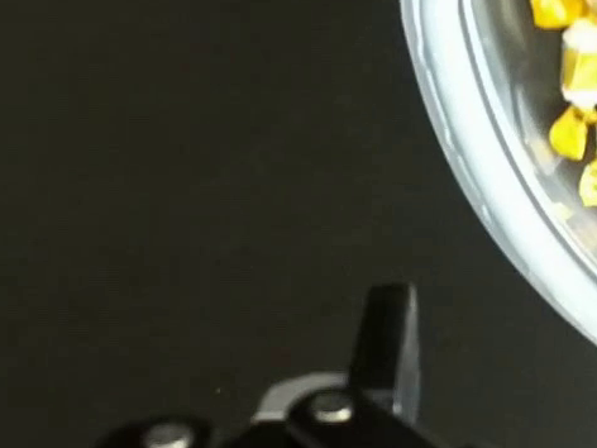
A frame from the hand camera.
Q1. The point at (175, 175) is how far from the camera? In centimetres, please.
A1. 31.5 centimetres

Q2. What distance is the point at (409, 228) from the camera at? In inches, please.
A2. 12.2 inches

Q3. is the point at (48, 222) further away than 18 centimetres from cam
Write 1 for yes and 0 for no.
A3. 1

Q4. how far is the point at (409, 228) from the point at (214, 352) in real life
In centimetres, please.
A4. 8.4 centimetres

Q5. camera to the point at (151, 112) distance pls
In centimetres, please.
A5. 30.8 centimetres

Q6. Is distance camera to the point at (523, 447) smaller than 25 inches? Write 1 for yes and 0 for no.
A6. 1

